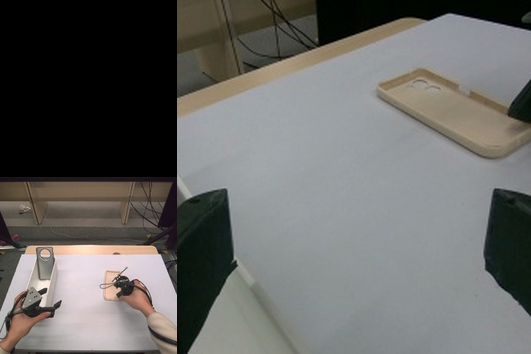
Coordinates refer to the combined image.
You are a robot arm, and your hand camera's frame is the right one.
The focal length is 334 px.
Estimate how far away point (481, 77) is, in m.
0.419
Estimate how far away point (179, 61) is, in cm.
231.5
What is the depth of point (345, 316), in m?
0.198
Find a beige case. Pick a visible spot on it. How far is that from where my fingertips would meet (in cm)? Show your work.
Where the fingertips would meet: at (361, 206), depth ≈ 11.4 cm
Beige case: at (454, 112), depth ≈ 35.8 cm
Forward = object depth − fingertip depth = 35.8 − 11.4 = 24.4 cm
Right of the fingertips ≈ 12.2 cm
Down from the fingertips ≈ -8.5 cm
Straight-line distance = √(forward² + right² + down²) = √(24.4² + 12.2² + (-8.5)²) = 28.6 cm
